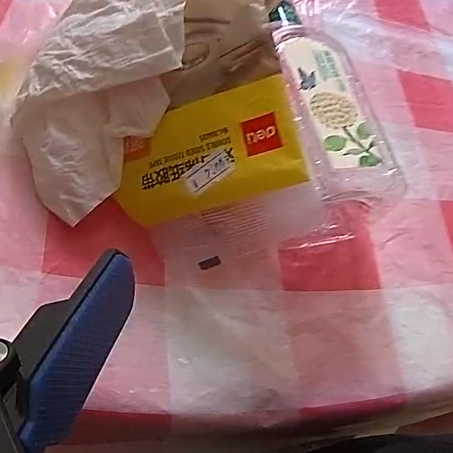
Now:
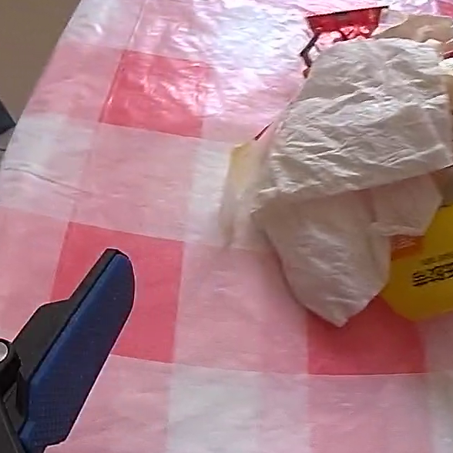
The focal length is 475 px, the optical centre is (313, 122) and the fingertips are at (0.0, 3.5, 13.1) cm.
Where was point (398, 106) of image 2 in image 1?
[138, 15]
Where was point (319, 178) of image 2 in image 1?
[60, 81]
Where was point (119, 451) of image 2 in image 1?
out of view
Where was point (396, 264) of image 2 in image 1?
[128, 167]
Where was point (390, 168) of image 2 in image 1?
[121, 70]
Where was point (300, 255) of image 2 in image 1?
[41, 155]
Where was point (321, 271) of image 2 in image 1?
[55, 169]
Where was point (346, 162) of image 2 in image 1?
[84, 65]
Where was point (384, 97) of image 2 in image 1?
[131, 9]
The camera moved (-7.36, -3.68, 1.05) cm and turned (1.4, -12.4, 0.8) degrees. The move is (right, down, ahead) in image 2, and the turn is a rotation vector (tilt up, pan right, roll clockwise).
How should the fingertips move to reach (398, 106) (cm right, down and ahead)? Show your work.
In image 1: (138, 15)
Lens distortion: too large to triangulate
Depth ≈ 21.0 cm
Right of the camera = (x - centre x) * depth / focal length = (398 - 313) * 21.0 / 475 = 3.8 cm
Down from the camera = (y - centre y) * depth / focal length = (106 - 122) * 21.0 / 475 = -0.7 cm
Offset = (right, down, depth) - fingertips = (3.8, -0.7, 21.0) - (0.0, 3.5, 13.1) = (3.8, -4.2, 7.9) cm
Between the fingers? no
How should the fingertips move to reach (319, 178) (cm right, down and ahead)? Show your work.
In image 1: (60, 81)
Lens distortion: too large to triangulate
Depth ≈ 20.5 cm
Right of the camera = (x - centre x) * depth / focal length = (319 - 313) * 20.5 / 475 = 0.3 cm
Down from the camera = (y - centre y) * depth / focal length = (178 - 122) * 20.5 / 475 = 2.4 cm
Offset = (right, down, depth) - fingertips = (0.3, 2.4, 20.5) - (0.0, 3.5, 13.1) = (0.3, -1.1, 7.4) cm
Between the fingers? no
